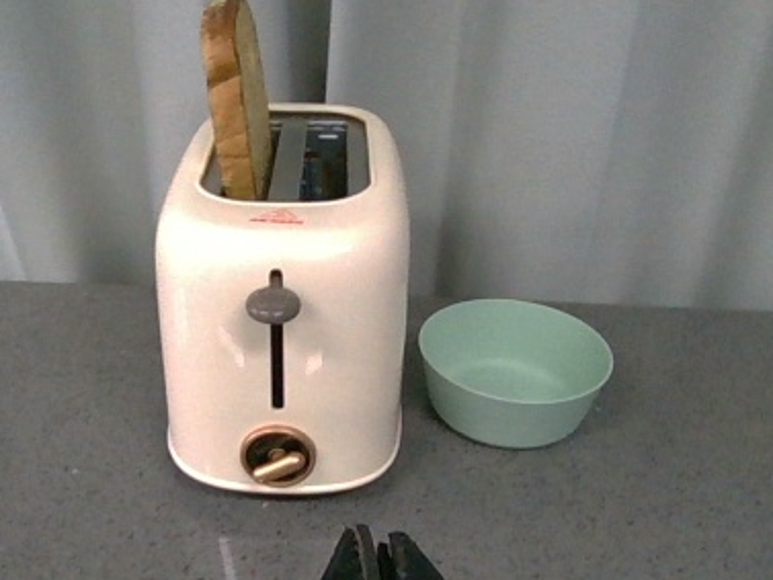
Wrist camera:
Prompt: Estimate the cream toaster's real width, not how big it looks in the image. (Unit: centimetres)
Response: 12.1 cm

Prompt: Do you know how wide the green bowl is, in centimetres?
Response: 11.3 cm

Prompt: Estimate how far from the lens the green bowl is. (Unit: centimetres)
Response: 56.8 cm

